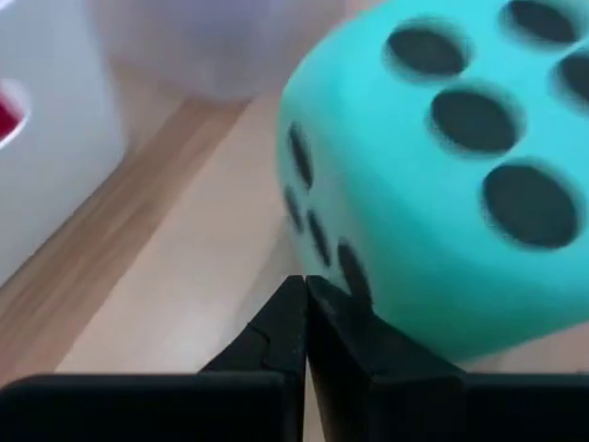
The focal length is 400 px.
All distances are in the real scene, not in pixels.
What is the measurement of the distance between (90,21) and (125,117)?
0.07m

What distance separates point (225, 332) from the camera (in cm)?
13.9

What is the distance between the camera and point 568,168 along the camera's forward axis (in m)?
0.07

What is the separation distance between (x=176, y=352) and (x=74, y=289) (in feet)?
0.15

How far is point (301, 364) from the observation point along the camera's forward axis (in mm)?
62

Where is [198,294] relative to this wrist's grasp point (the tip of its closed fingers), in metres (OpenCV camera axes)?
(-0.040, 0.007, 0.035)

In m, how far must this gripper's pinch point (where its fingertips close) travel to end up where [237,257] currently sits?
0.05

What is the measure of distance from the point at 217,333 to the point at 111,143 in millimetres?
85

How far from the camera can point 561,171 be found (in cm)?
6.7

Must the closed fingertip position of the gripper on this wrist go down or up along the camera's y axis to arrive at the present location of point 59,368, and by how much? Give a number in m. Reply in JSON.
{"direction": "down", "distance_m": 0.031}

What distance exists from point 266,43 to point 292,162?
96 millimetres

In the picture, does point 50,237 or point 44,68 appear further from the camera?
point 50,237

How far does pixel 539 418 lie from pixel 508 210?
36 mm

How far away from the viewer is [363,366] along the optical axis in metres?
0.06

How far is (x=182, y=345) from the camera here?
13.7cm

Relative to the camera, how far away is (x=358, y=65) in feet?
0.26

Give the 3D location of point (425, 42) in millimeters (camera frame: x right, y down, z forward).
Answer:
(25, -35, 78)

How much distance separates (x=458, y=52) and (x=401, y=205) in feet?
0.11

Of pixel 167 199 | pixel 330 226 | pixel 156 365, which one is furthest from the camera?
pixel 167 199

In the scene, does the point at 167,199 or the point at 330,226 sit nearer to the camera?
the point at 330,226

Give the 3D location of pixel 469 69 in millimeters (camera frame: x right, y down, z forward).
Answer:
(32, -28, 75)

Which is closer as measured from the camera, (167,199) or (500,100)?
(500,100)

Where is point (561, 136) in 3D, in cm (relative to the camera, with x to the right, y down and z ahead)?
(4.5, -1.4, 6.9)

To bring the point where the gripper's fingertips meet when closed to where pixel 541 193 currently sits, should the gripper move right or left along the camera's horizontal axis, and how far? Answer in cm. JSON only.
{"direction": "right", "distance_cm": 3.6}

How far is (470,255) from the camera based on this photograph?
64mm

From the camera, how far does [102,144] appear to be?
14.8cm

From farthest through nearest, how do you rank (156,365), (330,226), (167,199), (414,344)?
(167,199) > (156,365) > (330,226) > (414,344)
